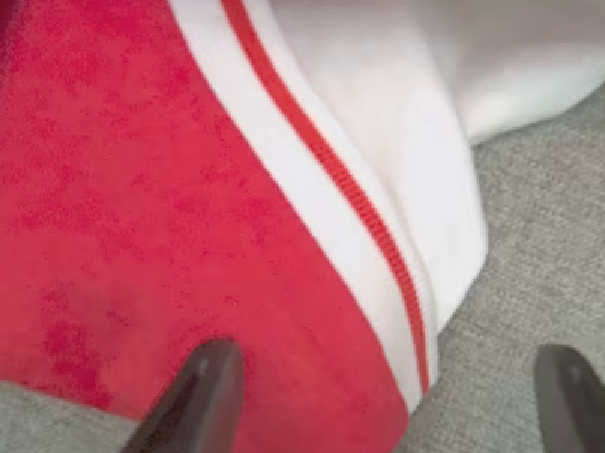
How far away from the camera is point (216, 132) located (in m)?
0.117

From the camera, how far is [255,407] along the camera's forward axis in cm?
11.5

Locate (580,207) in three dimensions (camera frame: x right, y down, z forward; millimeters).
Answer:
(53, -3, 137)

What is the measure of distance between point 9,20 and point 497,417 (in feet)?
0.347

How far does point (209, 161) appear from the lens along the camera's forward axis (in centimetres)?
11.7

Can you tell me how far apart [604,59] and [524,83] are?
0.050 feet

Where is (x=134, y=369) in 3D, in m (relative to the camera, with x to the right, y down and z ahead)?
(-0.027, 0.024, 0.120)

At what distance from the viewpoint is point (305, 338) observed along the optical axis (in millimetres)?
112

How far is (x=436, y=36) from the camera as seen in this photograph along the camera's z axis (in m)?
0.134

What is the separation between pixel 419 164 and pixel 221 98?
0.034 meters

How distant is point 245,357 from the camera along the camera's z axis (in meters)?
0.114

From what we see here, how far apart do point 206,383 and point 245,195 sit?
0.108 ft

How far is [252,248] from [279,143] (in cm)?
1.7

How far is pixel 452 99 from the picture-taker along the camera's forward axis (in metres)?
0.135

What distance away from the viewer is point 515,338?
0.432 ft

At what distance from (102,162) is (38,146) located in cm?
1.1

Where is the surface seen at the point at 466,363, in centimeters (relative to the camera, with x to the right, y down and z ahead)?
(3.0, 2.5, 13.2)

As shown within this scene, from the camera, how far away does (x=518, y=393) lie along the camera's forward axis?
12.9 centimetres
